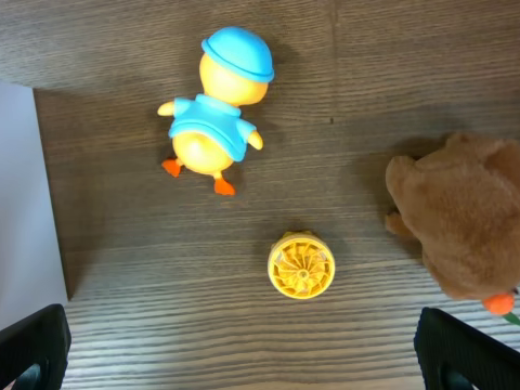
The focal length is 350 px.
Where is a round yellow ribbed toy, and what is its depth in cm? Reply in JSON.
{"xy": [302, 260], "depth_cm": 26.7}
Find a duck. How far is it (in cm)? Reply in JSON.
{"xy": [212, 135], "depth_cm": 23.7}
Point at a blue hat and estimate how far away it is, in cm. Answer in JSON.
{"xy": [237, 49], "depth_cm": 23.0}
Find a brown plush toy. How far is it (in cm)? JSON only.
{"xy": [470, 193], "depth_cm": 20.1}
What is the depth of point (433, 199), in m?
0.21
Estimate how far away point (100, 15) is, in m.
0.28
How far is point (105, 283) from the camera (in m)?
0.31
